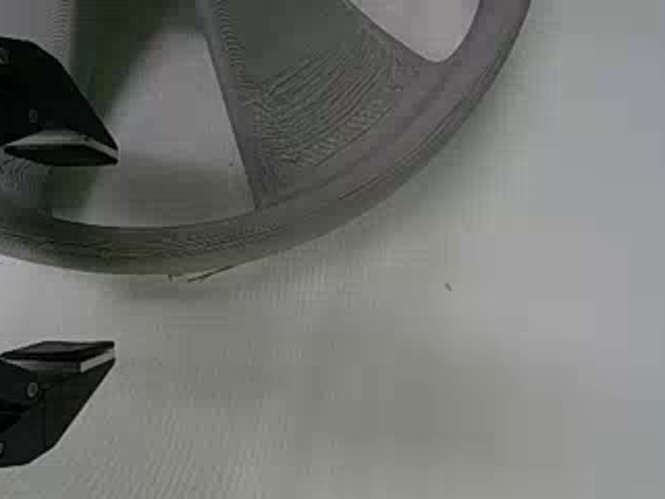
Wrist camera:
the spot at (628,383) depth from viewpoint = 216 millimetres
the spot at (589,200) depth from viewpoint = 216 millimetres
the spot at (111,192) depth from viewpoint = 174 millimetres
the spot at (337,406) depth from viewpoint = 193 millimetres
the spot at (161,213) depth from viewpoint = 176 millimetres
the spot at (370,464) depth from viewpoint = 195 millimetres
